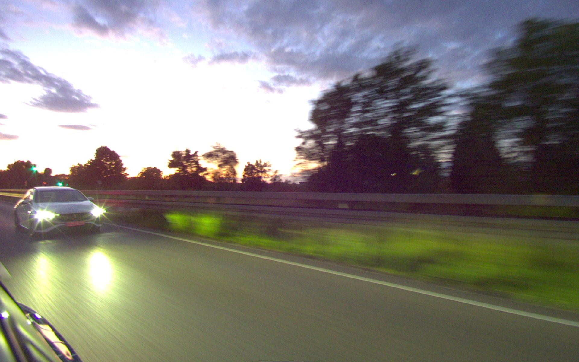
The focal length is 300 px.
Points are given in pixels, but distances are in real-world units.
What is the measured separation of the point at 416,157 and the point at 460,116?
350 cm

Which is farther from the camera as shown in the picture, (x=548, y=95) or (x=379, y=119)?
(x=379, y=119)

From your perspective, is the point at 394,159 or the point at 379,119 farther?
the point at 394,159

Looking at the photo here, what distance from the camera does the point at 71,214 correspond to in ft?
34.2

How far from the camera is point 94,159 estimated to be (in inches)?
2926

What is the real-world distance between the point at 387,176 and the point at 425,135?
3.61m

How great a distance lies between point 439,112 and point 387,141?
3.42 m

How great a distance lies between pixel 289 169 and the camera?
26889 millimetres

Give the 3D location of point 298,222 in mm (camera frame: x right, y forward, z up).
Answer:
(381, 8867, -1213)

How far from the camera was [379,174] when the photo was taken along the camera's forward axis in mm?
21313

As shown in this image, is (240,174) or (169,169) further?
(169,169)

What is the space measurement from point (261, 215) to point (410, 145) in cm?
1704

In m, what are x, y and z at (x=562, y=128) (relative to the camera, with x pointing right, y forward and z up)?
(13.38, 14.51, 2.43)

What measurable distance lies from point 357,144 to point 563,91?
11.6 m

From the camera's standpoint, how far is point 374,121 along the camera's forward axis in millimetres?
19908

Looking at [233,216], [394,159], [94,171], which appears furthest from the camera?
[94,171]

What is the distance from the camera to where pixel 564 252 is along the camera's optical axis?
5.43 metres

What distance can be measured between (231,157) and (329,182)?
13.3m

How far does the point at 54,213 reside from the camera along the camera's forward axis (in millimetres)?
10123

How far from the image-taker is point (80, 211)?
10746mm

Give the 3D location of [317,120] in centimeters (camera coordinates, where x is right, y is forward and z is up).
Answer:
(241, 2259, 435)

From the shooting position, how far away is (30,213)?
9.84m

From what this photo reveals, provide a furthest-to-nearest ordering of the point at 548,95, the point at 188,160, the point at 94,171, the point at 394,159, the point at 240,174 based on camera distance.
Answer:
the point at 94,171 > the point at 188,160 > the point at 240,174 > the point at 394,159 > the point at 548,95
